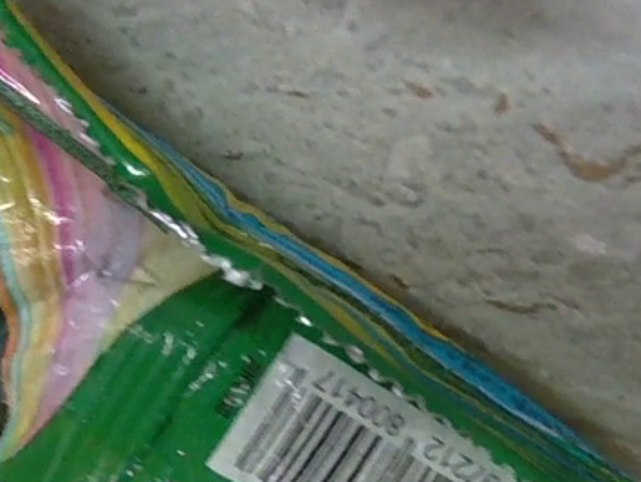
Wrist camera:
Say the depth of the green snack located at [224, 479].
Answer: ~7.8cm
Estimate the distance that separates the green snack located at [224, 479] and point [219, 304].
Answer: ~2.0cm
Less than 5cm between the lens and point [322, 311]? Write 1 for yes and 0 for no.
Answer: 0
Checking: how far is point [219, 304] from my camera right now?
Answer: ~7.6cm
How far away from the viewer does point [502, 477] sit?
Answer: ~7.6cm
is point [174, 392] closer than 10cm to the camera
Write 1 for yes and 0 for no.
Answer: 1
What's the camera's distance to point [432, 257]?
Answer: ~9.0cm
